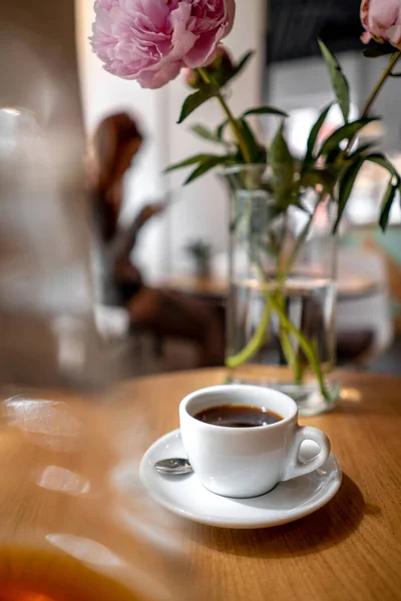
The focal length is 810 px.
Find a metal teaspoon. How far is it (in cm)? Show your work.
Location: (173, 467)
Endpoints: (154, 466), (191, 467)
Apparent size = sqrt((191 - 154)^2 + (467 - 466)^2) = 37 px
Actual size ≈ 2.8 cm
Depth = focal length * actual size / apparent size = 810 * 2.8 / 37 = 61.3 cm
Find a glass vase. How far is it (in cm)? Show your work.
Location: (282, 289)
Endpoints: (262, 165), (302, 414)
Apparent size = sqrt((302 - 262)^2 + (414 - 165)^2) = 252 px
Actual size ≈ 23.9 cm
Depth = focal length * actual size / apparent size = 810 * 23.9 / 252 = 76.8 cm
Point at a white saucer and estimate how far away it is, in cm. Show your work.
Location: (238, 510)
Endpoints: (143, 484), (332, 496)
Apparent size = sqrt((332 - 143)^2 + (496 - 484)^2) = 189 px
Actual size ≈ 13.2 cm
Depth = focal length * actual size / apparent size = 810 * 13.2 / 189 = 56.6 cm
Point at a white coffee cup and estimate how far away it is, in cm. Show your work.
Location: (246, 445)
Endpoints: (181, 431), (326, 457)
Apparent size = sqrt((326 - 181)^2 + (457 - 431)^2) = 147 px
Actual size ≈ 10.2 cm
Depth = focal length * actual size / apparent size = 810 * 10.2 / 147 = 56.2 cm
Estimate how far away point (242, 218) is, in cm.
76.7
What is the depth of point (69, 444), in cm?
68.2
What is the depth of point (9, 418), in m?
0.73
